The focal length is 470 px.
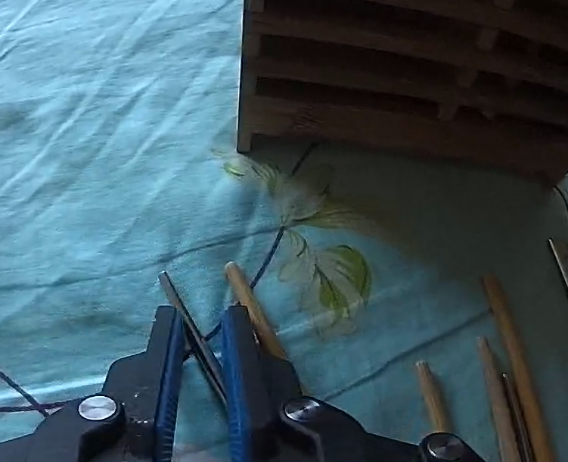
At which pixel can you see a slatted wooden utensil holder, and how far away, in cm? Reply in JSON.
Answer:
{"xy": [439, 10], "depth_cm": 10.8}

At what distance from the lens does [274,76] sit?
129 mm

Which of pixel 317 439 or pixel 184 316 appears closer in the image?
pixel 317 439

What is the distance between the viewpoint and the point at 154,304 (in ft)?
0.410

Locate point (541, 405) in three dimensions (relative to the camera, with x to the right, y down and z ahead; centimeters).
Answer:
(8.6, 5.6, 12.8)

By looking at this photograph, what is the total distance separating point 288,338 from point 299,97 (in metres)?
0.070

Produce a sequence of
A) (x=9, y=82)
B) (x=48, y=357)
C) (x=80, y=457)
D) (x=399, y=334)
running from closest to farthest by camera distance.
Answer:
(x=80, y=457) < (x=48, y=357) < (x=399, y=334) < (x=9, y=82)

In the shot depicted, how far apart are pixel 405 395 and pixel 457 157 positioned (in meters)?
0.091

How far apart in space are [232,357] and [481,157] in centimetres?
11.8

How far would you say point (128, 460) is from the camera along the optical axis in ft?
0.229

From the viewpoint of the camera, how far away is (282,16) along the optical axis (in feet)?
0.364

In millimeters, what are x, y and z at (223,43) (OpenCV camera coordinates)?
(-23, -78, 183)

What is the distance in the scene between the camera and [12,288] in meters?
0.118

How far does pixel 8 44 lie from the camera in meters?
0.166

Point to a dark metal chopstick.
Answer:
[182, 305]

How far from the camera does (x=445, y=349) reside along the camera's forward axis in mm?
133

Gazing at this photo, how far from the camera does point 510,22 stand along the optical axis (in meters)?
0.109

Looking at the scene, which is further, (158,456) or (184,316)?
(184,316)

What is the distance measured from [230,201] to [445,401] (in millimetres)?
90

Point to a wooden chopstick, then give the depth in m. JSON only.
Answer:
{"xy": [246, 294], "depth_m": 0.131}
